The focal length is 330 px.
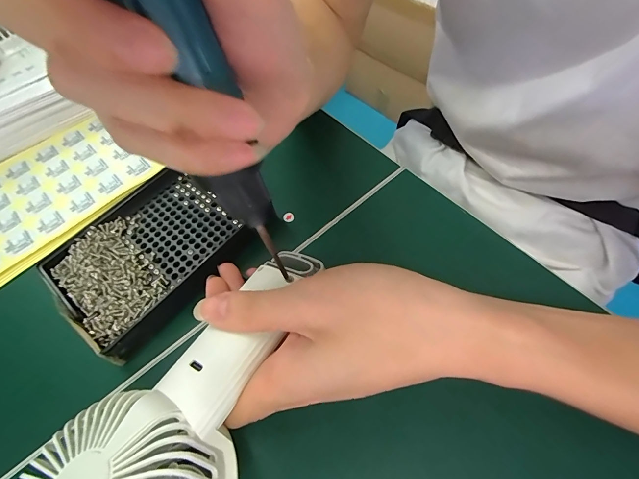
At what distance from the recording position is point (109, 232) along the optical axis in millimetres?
237

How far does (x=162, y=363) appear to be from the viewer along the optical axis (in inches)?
8.18

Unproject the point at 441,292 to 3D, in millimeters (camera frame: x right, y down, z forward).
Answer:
(51, 22, 137)

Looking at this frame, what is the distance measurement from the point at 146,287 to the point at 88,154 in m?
0.168

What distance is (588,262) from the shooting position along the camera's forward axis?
31.9cm

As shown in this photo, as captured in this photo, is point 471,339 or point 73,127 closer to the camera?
point 471,339

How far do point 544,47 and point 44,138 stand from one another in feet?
1.407

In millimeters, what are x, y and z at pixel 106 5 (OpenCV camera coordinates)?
(-53, -58, 82)

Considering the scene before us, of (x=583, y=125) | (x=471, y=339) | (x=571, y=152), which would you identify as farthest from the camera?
(x=571, y=152)

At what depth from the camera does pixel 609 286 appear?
0.324 m

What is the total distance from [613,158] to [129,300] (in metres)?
0.344

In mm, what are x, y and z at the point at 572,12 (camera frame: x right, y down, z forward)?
(154, -138, 202)

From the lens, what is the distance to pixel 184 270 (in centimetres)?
22.4

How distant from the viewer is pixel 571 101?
219 mm

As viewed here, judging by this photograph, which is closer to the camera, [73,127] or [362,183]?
[362,183]

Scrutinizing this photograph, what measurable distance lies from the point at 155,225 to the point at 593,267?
392 mm

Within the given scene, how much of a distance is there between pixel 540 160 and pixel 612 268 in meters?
0.143

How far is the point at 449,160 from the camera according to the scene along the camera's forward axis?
14.16 inches

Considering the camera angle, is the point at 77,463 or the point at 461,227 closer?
the point at 77,463

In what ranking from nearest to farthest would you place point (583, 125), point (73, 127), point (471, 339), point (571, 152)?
point (471, 339), point (583, 125), point (571, 152), point (73, 127)

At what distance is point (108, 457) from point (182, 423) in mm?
28

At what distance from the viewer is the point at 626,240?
32.6 cm

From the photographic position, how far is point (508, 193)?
0.326 metres
